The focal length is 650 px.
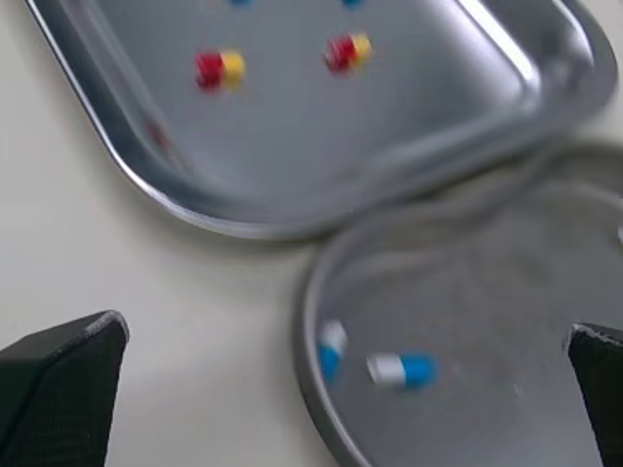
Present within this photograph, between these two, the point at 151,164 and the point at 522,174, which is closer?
the point at 151,164

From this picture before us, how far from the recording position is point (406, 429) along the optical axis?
18.6 centimetres

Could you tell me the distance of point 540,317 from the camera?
0.729 feet

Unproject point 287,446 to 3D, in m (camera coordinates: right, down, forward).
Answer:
(-0.007, 0.059, 0.176)

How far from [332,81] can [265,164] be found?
53mm

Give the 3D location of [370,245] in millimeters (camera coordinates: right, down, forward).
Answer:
(19, 4, 208)

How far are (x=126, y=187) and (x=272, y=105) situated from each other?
65mm

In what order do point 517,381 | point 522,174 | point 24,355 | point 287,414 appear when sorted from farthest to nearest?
point 522,174, point 517,381, point 287,414, point 24,355

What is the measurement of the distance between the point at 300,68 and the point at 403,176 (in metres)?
0.07

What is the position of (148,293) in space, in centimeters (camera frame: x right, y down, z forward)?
(-4.8, 1.8, 19.0)

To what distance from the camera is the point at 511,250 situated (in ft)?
0.76

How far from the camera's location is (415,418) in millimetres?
189

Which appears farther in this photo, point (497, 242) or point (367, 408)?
point (497, 242)

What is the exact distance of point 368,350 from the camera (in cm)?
19.6

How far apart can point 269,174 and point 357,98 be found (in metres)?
0.06

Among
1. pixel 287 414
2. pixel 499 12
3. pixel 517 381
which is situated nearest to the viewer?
pixel 287 414

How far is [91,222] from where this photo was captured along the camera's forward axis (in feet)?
0.65

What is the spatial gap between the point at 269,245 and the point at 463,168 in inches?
2.78

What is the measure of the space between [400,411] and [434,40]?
168mm

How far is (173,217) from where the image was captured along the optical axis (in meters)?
0.21

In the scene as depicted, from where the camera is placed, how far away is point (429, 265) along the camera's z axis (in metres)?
0.22

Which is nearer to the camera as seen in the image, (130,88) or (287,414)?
(287,414)

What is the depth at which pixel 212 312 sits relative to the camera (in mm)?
191
